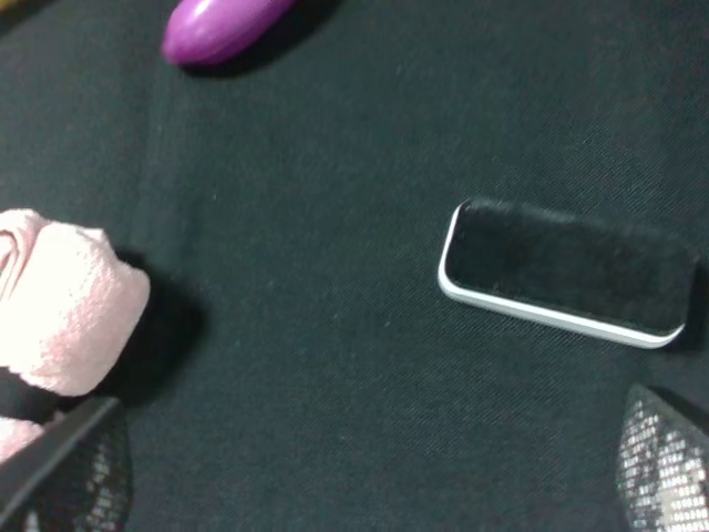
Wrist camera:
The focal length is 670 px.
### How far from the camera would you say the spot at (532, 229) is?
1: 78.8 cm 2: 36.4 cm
2

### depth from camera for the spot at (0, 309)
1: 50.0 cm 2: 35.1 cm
2

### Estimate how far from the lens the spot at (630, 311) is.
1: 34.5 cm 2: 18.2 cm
1

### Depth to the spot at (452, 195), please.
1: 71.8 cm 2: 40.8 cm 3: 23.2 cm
2

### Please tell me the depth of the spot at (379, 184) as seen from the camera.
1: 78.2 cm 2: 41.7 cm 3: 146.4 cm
2

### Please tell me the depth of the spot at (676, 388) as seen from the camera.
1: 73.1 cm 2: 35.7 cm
2

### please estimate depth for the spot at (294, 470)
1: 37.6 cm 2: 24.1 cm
1

